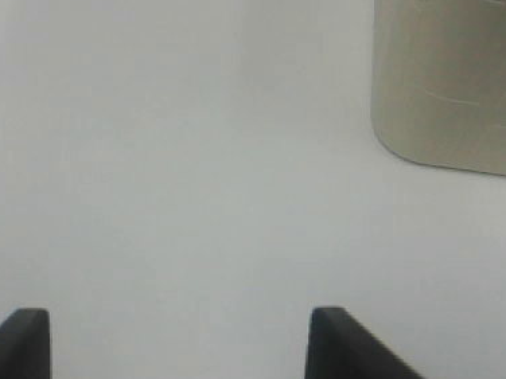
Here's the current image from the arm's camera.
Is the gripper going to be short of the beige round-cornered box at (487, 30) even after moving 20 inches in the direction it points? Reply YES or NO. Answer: NO
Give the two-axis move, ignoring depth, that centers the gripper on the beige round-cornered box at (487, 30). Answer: right 5.2 inches, up 1.2 inches
